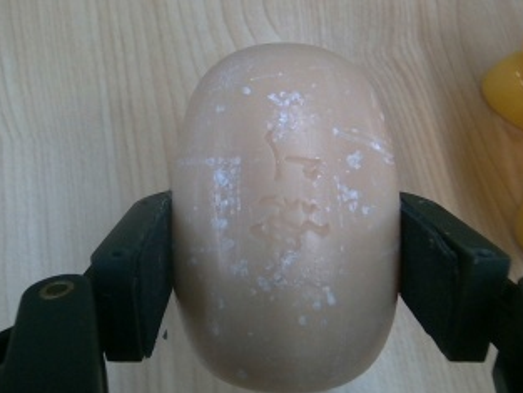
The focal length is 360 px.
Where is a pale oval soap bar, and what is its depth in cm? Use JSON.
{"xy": [284, 174], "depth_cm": 7.4}
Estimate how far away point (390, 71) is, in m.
0.15
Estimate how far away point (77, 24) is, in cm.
15.7
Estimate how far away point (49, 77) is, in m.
0.15
